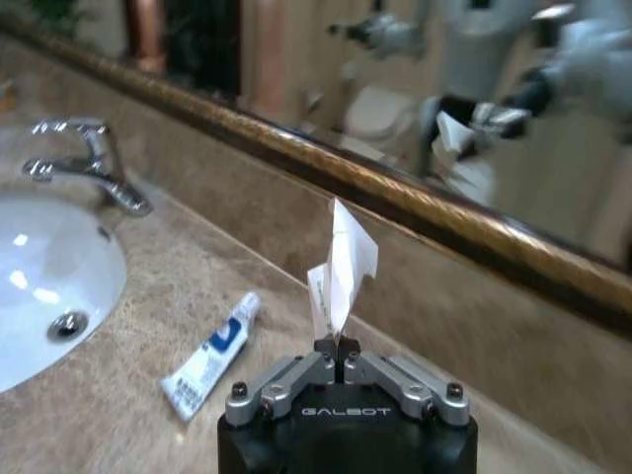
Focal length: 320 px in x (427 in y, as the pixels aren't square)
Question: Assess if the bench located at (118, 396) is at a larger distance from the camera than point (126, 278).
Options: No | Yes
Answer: No

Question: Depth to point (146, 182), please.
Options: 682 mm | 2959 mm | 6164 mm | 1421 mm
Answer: 682 mm

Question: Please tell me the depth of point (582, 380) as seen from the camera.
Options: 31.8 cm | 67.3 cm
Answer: 31.8 cm

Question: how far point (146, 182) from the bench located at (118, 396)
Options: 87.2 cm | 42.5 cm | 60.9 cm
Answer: 42.5 cm

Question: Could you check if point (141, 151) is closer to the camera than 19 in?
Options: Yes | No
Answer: No

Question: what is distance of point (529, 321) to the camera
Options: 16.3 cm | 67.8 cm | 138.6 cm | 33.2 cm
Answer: 33.2 cm

